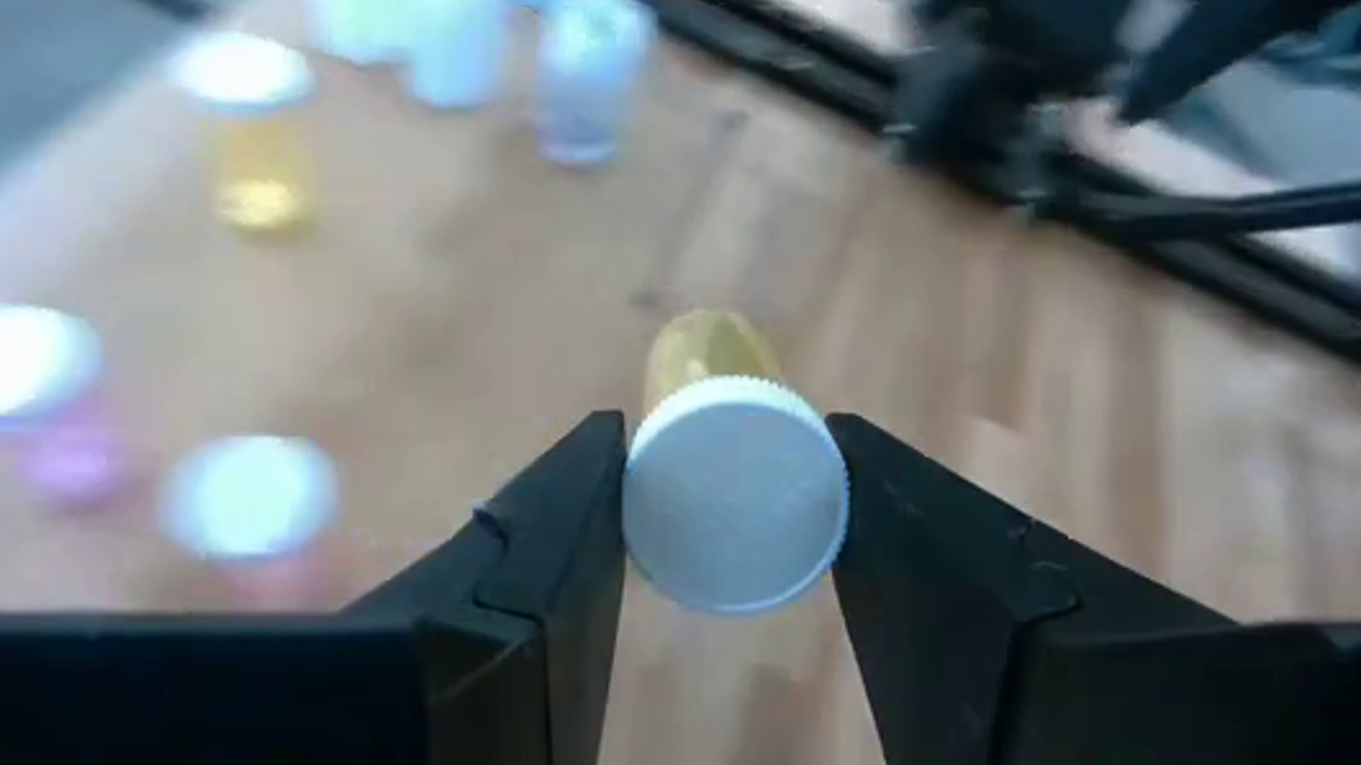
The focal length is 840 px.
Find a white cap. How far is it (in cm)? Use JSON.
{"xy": [733, 494], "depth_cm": 9.3}
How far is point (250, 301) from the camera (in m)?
0.255
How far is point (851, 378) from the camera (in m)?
0.493
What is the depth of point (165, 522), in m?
0.215
